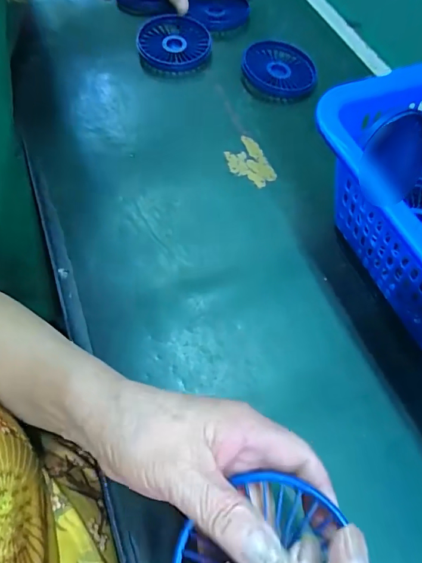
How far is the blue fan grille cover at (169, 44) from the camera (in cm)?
52.1
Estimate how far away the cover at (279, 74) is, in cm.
50.3
